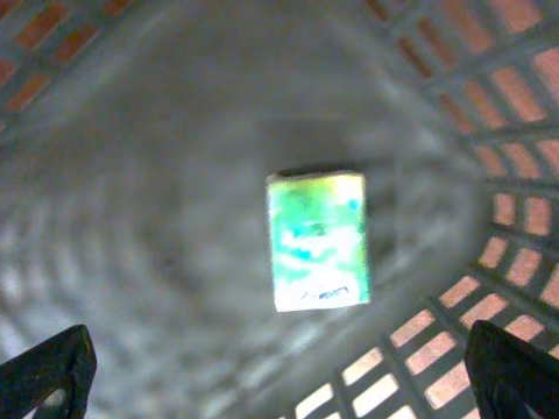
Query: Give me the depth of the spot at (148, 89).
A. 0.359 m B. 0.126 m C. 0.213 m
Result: C. 0.213 m
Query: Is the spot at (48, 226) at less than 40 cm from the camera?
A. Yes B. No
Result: A. Yes
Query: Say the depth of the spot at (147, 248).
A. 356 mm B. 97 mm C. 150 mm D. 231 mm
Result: D. 231 mm
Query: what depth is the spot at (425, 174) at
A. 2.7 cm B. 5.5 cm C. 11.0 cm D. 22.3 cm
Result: D. 22.3 cm
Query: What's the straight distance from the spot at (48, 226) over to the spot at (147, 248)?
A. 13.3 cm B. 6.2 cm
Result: B. 6.2 cm
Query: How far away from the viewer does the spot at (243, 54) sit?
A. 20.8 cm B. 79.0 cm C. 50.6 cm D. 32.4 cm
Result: A. 20.8 cm
